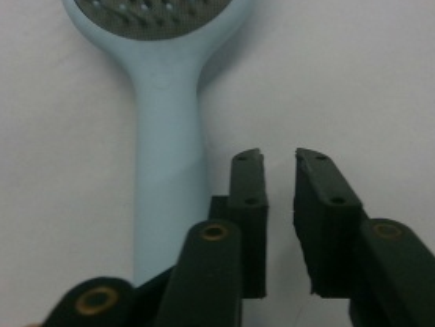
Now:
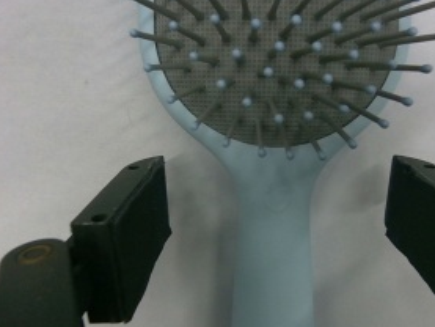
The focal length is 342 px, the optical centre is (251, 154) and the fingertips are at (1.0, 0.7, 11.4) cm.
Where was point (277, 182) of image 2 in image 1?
[160, 66]
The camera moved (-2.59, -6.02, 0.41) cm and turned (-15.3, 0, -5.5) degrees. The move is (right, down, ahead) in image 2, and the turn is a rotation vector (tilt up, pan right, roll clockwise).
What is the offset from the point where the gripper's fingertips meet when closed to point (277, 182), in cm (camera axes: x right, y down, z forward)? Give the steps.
In image 1: (160, 66)
Lens distortion: small
Corrected for the turn = (160, 66) rotated by (15.3, 0, 5.5) degrees = (164, -51)
Shift in y = -51 − 182 = -233 px
Pixels from centre = -51 − 154 = -205 px
Depth = (focal length × move down − pixels from centre × move ahead) ÷ shift = (342 × (-6.02) − (-205) × 0.41) ÷ (-233) = (-2058.84 − (-84.05)) ÷ (-233) = -1974.79 ÷ (-233) = 8.5 cm
Right of the camera = (x − centre x) × depth ÷ focal length = (277 − 251) × 8.5 ÷ 342 = 0.6 cm
Down from the camera = (y − centre y) × depth ÷ focal length = (182 − 154) × 8.5 ÷ 342 = 0.7 cm
Offset = (right, down, depth) − fingertips = (0.6, 0.7, 8.5) − (1.0, 0.7, 11.4) = (-0.4, 0.0, -2.9) cm
Between the fingers? maybe
